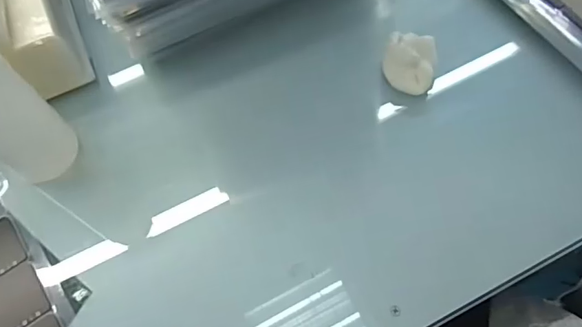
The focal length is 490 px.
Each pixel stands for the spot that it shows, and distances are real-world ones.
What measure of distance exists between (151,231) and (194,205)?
0.202 feet

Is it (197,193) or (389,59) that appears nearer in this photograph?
(389,59)

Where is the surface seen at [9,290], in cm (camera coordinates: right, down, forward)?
(-23.2, 10.5, 41.0)

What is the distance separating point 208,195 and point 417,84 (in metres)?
0.33

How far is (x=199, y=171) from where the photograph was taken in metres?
0.64

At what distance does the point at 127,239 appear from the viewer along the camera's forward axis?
59.8cm

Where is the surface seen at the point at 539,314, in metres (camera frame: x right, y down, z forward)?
(0.237, 0.143, 0.450)

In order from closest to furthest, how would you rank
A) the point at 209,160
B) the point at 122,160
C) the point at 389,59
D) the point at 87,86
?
the point at 389,59 → the point at 87,86 → the point at 122,160 → the point at 209,160

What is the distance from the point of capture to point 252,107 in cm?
63.3

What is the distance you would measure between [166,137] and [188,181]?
0.07m

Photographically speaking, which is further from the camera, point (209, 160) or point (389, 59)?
point (209, 160)

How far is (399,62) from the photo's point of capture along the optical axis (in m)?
0.44

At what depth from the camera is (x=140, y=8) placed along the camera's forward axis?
44.0cm

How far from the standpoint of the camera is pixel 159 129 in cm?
59.5

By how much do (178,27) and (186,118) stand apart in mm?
148

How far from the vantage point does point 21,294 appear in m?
0.41

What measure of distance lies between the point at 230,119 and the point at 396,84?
0.25 meters

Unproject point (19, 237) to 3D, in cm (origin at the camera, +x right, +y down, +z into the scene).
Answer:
(-23.7, 6.5, 43.5)

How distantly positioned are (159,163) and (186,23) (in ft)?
0.64

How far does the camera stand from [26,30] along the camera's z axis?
0.44 meters

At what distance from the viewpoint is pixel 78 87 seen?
485 millimetres

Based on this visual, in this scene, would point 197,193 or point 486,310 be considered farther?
point 197,193

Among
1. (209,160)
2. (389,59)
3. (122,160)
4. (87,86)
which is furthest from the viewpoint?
(209,160)
